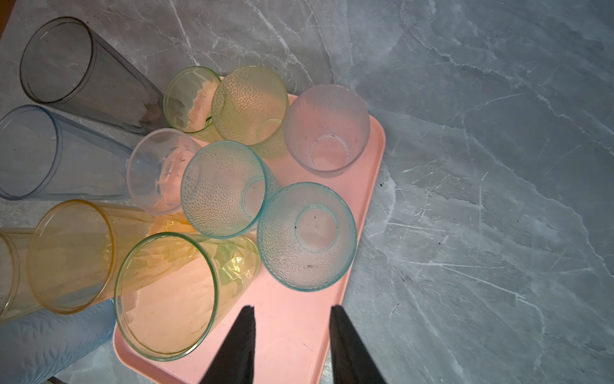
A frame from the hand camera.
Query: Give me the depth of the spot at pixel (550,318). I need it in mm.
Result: 265 mm.
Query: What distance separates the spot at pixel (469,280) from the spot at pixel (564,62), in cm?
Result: 26.7 cm.
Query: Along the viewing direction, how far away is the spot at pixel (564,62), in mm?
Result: 289 mm.
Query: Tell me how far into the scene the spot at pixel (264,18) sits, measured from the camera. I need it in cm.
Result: 34.2 cm.
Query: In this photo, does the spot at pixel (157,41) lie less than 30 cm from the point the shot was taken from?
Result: No.
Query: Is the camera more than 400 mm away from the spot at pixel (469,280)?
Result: No.
